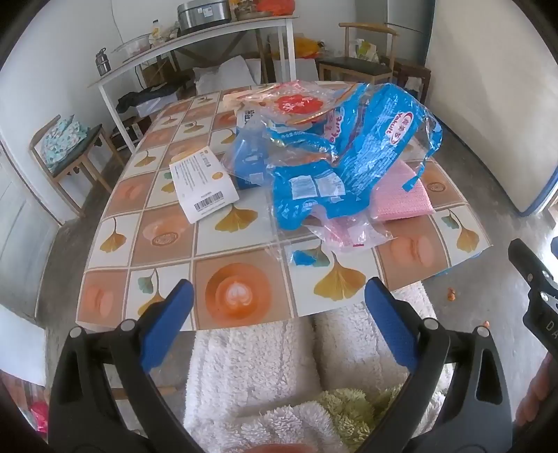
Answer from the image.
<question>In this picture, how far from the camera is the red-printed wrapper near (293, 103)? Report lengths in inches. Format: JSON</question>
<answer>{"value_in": 10.7}</answer>
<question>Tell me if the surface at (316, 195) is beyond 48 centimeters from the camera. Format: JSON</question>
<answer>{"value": false}</answer>
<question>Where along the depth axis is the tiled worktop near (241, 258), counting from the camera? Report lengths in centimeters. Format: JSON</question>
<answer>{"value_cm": 21.9}</answer>
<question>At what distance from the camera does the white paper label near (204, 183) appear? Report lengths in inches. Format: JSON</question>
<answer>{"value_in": 9.9}</answer>
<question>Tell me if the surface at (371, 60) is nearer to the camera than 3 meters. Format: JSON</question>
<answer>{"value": true}</answer>
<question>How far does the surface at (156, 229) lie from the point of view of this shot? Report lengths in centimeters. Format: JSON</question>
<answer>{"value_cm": 25.5}</answer>
